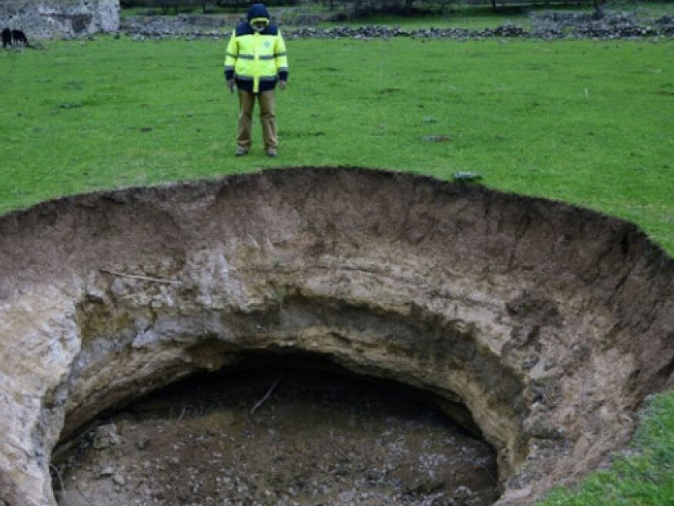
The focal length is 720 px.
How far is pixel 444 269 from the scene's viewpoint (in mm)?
11164

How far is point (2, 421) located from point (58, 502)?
2188 mm

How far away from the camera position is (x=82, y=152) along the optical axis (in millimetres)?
13376

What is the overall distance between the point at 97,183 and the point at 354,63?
15275 mm

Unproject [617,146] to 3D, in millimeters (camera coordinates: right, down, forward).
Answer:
(5225, -1978, 13748)

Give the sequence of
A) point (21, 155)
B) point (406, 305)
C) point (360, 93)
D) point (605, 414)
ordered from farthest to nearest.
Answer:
point (360, 93), point (21, 155), point (406, 305), point (605, 414)

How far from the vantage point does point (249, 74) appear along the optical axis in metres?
11.8

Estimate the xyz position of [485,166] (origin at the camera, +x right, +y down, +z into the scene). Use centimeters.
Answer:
(253, -148, 1245)

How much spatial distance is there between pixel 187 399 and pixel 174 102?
9.21 metres

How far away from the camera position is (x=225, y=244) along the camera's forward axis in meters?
11.5

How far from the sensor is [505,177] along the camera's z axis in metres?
11.9

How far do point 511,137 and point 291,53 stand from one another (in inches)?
613

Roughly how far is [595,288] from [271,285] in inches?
188

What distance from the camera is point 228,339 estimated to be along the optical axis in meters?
11.4

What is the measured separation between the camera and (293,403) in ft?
38.9

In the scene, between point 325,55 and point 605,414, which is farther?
point 325,55

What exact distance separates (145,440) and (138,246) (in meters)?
2.95

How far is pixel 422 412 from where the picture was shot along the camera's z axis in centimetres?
1165

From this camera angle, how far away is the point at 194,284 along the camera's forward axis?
11.1 m

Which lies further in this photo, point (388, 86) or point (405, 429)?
point (388, 86)

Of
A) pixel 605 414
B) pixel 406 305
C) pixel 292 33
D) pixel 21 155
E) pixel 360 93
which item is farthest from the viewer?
pixel 292 33

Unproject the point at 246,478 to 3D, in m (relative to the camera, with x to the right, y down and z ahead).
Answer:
(-1.25, 3.13, 9.97)

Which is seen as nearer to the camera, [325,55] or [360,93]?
[360,93]
